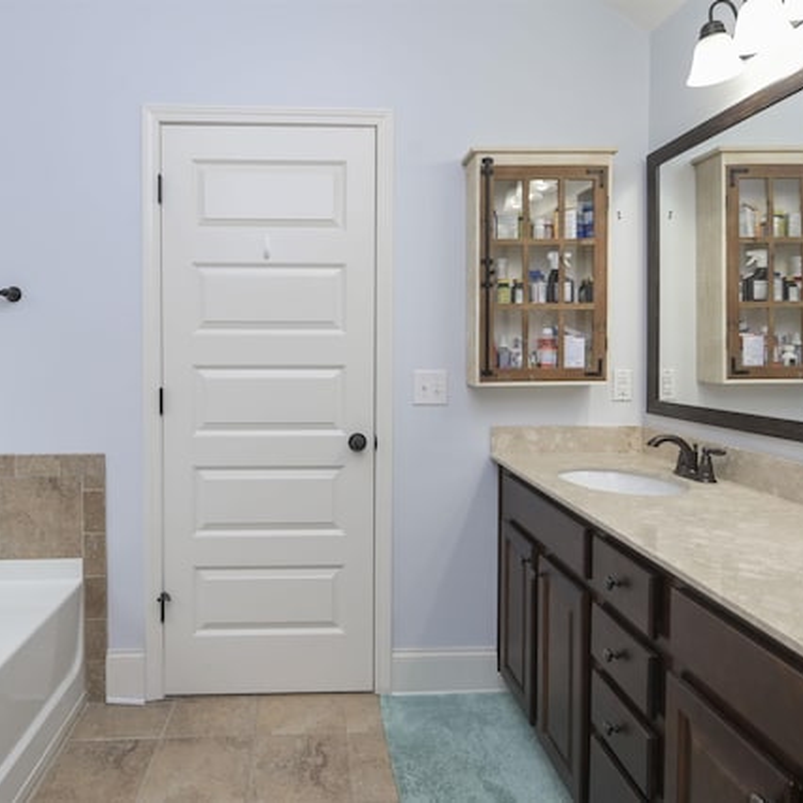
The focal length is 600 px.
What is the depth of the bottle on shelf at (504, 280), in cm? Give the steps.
Opposite edges: (503, 257), (504, 304)
Actual span: about 16.6 cm
Span in pixels = sqrt((504 - 503)^2 + (304 - 257)^2) = 47 px
Depth = focal length * actual span / span in pixels = 600 * 16.6 / 47 = 211.9 cm
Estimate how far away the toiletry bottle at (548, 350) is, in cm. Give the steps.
Opposite edges: (546, 326), (546, 368)
Actual span: about 15.0 cm
Span in pixels = 368 - 326 = 42 px
Depth = focal length * actual span / span in pixels = 600 * 15.0 / 42 = 214.3 cm
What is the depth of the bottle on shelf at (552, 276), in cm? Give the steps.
Opposite edges: (553, 250), (552, 303)
Actual span: about 18.7 cm
Span in pixels = sqrt((553 - 552)^2 + (303 - 250)^2) = 53 px
Depth = focal length * actual span / span in pixels = 600 * 18.7 / 53 = 211.7 cm
